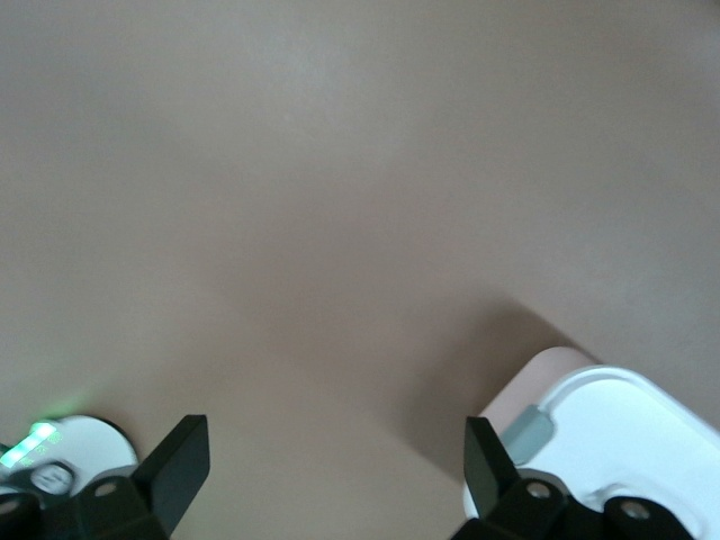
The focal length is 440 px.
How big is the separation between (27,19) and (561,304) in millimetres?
775

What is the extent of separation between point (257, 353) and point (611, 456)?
44.4 centimetres

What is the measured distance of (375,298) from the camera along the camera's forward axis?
23.01 inches

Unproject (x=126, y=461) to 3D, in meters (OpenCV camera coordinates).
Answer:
(-0.351, 0.277, 0.639)

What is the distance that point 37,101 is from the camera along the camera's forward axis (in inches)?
22.47

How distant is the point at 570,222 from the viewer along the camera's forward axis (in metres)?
0.55

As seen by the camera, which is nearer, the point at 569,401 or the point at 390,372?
the point at 569,401

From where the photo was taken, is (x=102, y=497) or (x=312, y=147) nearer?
(x=102, y=497)

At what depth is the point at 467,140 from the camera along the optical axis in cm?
53.7

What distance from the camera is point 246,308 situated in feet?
1.97

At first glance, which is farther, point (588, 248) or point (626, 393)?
point (588, 248)

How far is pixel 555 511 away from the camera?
0.315 feet

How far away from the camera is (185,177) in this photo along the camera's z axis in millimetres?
574

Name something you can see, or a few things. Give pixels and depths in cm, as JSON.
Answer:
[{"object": "box", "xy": [612, 434], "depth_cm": 43.6}]

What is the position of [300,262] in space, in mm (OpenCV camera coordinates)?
(-84, -16, 583)

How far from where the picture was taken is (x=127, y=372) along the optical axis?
636 millimetres

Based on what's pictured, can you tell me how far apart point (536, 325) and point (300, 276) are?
0.32 metres

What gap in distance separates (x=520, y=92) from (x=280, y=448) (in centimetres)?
57.9
